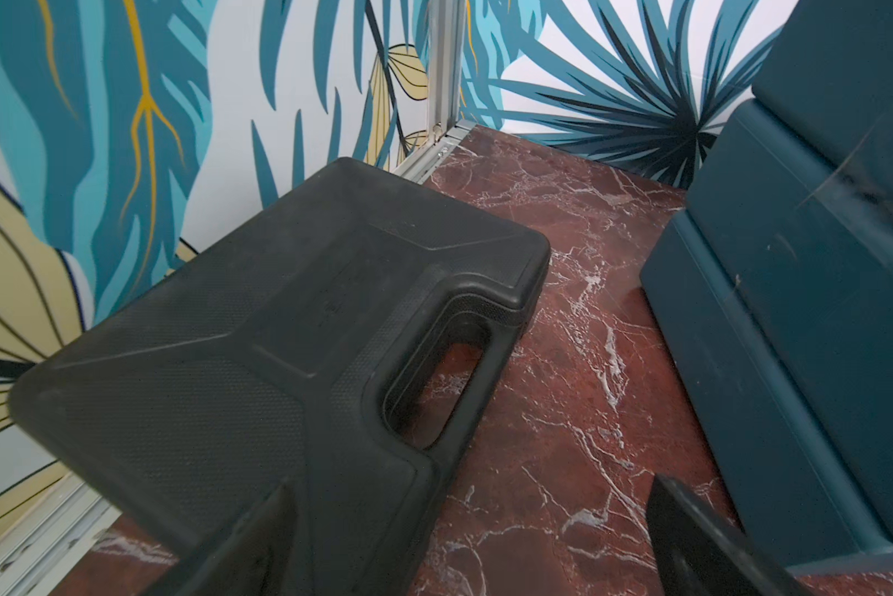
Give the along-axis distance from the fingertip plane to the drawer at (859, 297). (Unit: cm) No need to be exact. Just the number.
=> 7
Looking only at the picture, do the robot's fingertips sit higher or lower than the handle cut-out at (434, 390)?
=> lower
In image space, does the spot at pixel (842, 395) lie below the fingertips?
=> no
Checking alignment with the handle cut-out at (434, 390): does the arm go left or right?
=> left
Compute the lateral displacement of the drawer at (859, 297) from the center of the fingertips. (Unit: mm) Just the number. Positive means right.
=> +161
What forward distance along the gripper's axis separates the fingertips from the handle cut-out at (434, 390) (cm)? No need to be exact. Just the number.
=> 13
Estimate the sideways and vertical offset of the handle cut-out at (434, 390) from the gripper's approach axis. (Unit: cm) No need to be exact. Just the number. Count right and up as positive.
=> (-2, -8)
